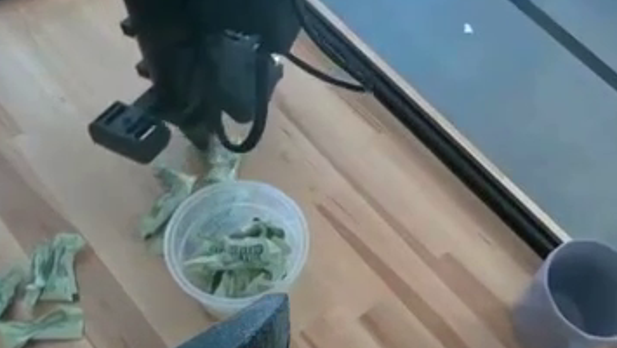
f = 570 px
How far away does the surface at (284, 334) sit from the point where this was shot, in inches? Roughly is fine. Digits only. 4
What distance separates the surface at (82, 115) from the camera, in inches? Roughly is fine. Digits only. 24
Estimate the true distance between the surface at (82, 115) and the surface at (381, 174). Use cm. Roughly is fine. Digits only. 30
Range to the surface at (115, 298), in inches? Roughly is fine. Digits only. 20
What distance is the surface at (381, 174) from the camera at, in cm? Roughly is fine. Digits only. 58
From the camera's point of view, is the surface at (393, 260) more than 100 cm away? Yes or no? no
